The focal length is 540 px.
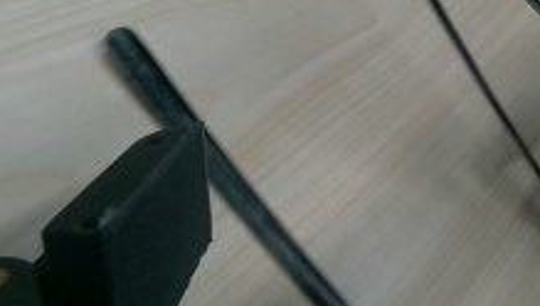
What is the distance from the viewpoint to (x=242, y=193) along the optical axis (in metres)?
0.14

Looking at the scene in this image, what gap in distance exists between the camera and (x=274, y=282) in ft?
0.44

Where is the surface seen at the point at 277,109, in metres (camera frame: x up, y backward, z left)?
(0.013, -0.157, -0.003)

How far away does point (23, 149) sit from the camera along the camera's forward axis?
0.13 m

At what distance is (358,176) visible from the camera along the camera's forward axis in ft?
0.51

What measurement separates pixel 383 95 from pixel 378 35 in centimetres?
2.6

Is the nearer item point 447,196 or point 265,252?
point 265,252

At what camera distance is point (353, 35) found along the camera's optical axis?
181 mm

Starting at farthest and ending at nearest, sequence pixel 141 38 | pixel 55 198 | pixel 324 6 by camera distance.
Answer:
pixel 324 6 > pixel 141 38 > pixel 55 198

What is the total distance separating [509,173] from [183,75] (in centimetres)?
11.3

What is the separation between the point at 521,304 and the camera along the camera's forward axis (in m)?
0.15

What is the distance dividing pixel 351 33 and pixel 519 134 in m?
0.07

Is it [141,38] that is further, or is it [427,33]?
[427,33]

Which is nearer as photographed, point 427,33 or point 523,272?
point 523,272

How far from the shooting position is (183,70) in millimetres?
153

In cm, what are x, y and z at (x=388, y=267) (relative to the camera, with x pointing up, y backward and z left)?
(-3.2, -14.7, -3.3)

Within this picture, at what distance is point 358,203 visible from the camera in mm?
153

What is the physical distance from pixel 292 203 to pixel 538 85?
12.6 cm

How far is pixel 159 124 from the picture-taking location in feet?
0.47

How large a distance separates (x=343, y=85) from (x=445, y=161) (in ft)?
0.14

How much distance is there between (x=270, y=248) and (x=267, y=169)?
2.2 cm

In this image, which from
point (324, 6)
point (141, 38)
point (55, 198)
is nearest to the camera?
point (55, 198)

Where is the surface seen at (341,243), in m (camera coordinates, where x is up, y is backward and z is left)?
(-0.024, -0.145, -0.020)
